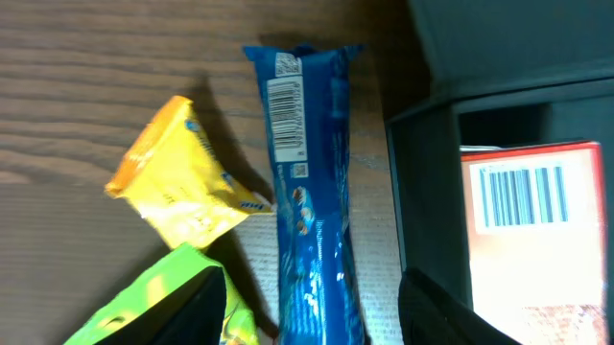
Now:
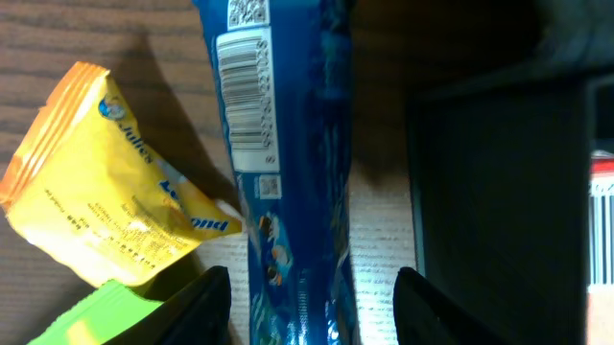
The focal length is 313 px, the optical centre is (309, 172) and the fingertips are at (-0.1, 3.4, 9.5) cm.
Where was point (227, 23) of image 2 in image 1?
[275, 73]
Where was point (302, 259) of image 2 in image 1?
[320, 215]
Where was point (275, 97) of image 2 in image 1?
[305, 115]
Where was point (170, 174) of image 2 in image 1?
[225, 171]
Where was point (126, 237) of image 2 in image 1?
[200, 209]
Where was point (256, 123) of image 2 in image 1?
[292, 131]
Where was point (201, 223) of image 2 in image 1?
[246, 204]
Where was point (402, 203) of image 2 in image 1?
[386, 193]
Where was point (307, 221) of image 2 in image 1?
[323, 193]
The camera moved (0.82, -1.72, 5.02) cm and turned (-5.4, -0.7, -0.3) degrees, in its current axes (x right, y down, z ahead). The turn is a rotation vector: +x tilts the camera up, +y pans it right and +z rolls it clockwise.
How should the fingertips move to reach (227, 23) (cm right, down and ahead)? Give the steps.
In image 1: (275, 73)
Lens distortion: small
With the camera's turn undone = (275, 73) rotated by (5.4, 0.7, 0.3) degrees = (278, 39)
Disparity in x = 278 - 227 = 51 px
Pixels from centre = 278 - 309 = -31 px
Depth = (focal length * move right - pixels from centre * move ahead) / disparity = (313 * 0.82 - (-31) * 5.02) / 51 = (256.66 - (-155.62)) / 51 = 412.28 / 51 = 8.1 cm
Right of the camera = (x - centre x) * depth / focal length = (227 - 309) * 8.1 / 313 = -2.1 cm
Down from the camera = (y - centre y) * depth / focal length = (23 - 172) * 8.1 / 313 = -3.9 cm
Offset = (right, down, depth) - fingertips = (-2.1, -3.9, 8.1) - (-0.1, 3.4, 9.5) = (-2.0, -7.3, -1.4) cm
If I closed now, would that point be between the fingertips? no
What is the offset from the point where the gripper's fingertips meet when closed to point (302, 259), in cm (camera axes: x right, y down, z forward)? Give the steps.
In image 1: (320, 215)
Lens distortion: small
With the camera's turn undone = (320, 215) rotated by (5.4, 0.7, 0.3) degrees = (324, 185)
Disparity in y = 185 - 259 = -74 px
Pixels from centre = 185 - 172 = 13 px
Depth = (focal length * move down - pixels from centre * move ahead) / disparity = (313 * (-1.72) - 13 * 5.02) / (-74) = (-538.36 - 65.26) / (-74) = -603.62 / (-74) = 8.2 cm
Right of the camera = (x - centre x) * depth / focal length = (302 - 309) * 8.2 / 313 = -0.2 cm
Down from the camera = (y - centre y) * depth / focal length = (259 - 172) * 8.2 / 313 = 2.3 cm
Offset = (right, down, depth) - fingertips = (-0.2, 2.3, 8.2) - (-0.1, 3.4, 9.5) = (-0.1, -1.1, -1.3) cm
If I closed now, would that point be between the fingertips? maybe
